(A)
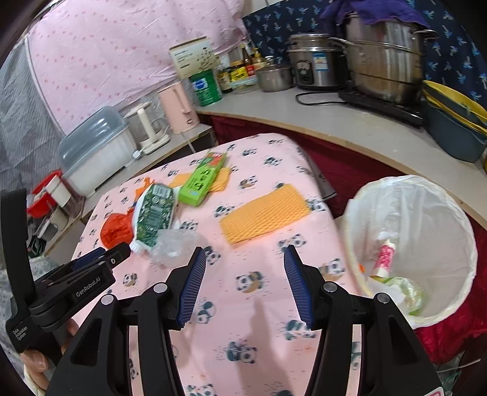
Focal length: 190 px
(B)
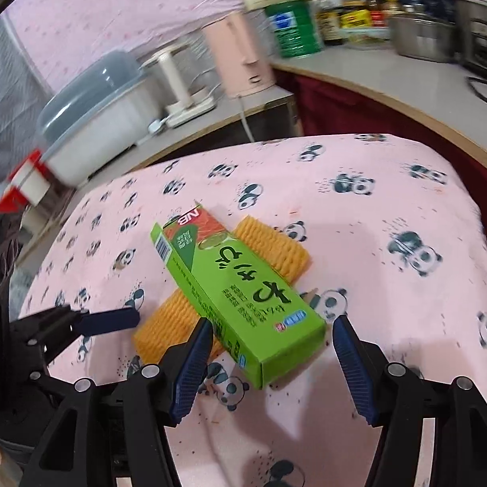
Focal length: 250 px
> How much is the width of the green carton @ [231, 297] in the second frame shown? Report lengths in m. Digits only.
0.047
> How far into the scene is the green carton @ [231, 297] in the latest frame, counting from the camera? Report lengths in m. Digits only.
0.126
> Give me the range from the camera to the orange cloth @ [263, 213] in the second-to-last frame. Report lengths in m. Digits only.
0.280
